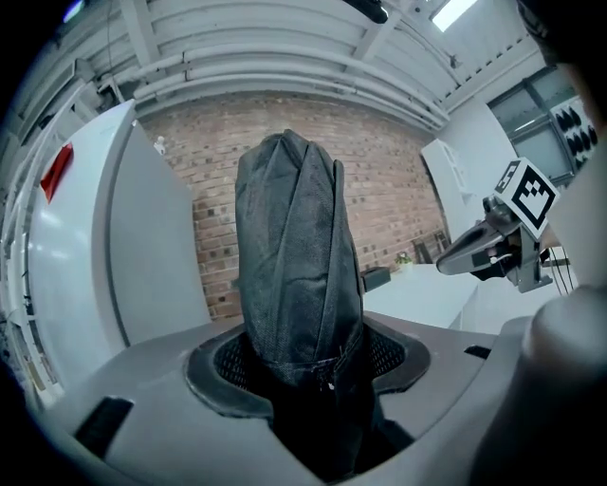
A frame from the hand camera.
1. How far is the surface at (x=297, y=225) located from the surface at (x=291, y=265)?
19 millimeters
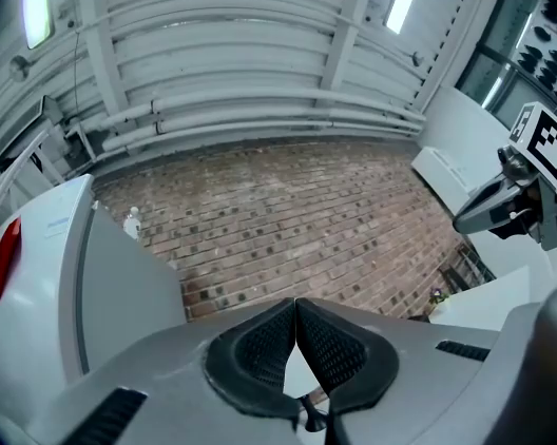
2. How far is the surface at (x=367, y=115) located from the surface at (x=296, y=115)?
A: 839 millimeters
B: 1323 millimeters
A
